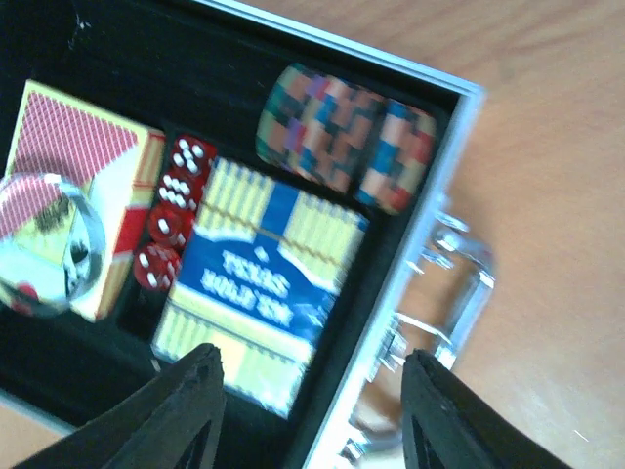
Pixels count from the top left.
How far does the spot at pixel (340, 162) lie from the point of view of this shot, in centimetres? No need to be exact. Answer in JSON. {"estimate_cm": 13}
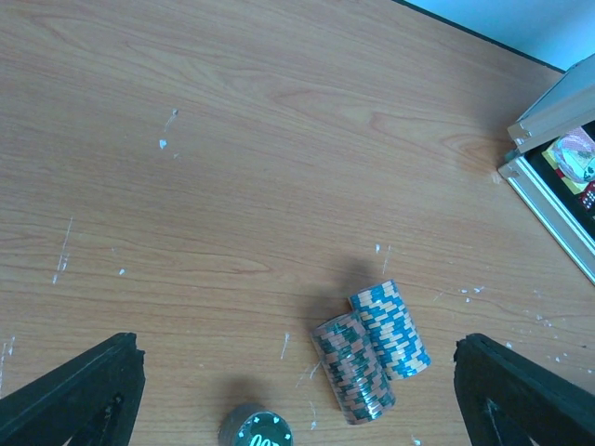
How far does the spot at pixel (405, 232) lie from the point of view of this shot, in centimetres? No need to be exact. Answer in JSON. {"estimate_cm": 35}
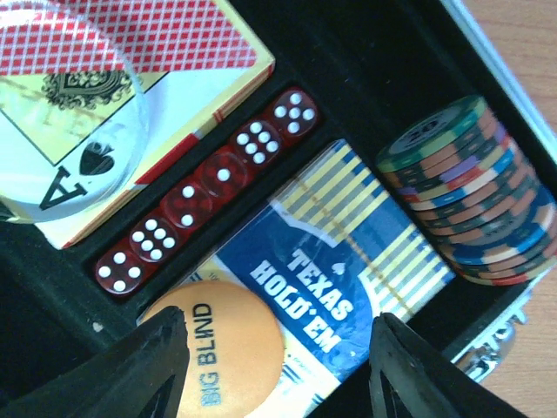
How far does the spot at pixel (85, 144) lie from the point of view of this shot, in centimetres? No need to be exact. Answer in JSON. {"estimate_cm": 10}
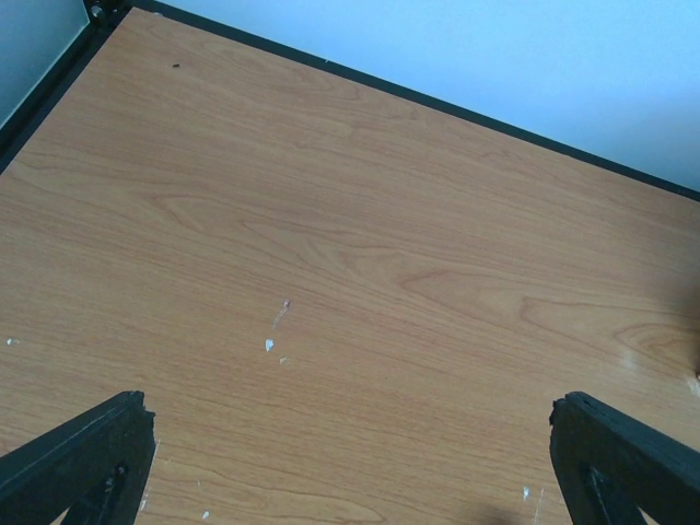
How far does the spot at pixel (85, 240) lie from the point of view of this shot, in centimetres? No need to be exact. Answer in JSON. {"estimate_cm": 30}
